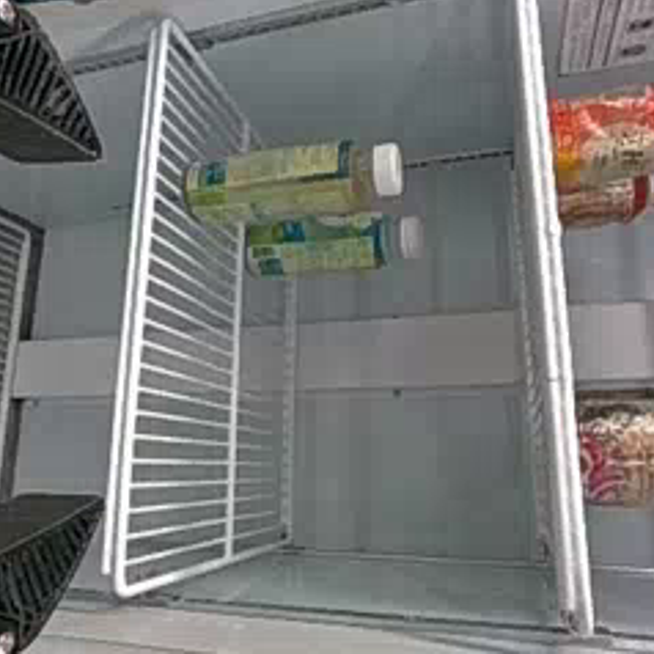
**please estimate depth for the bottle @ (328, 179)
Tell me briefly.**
46.6cm from the camera.

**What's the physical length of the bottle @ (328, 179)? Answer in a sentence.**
I make the bottle @ (328, 179) about 18.0cm.

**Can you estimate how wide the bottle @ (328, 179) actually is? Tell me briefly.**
Something like 5.4cm.

